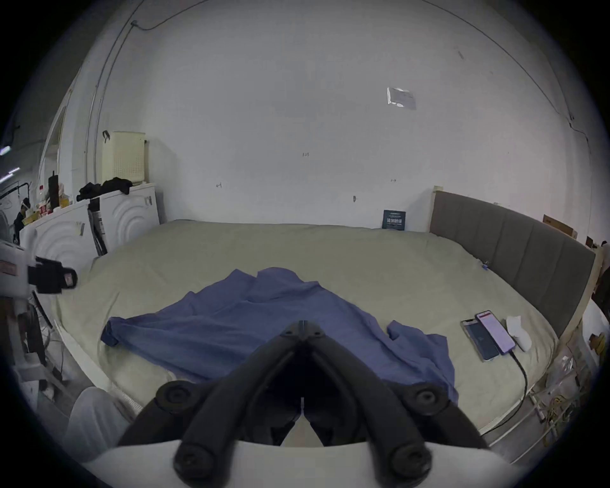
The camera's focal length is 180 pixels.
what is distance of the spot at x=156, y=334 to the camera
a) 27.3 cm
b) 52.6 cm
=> a
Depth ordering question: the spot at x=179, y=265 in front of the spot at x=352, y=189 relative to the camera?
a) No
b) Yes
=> b
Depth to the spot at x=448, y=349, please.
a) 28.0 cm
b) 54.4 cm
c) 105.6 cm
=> a
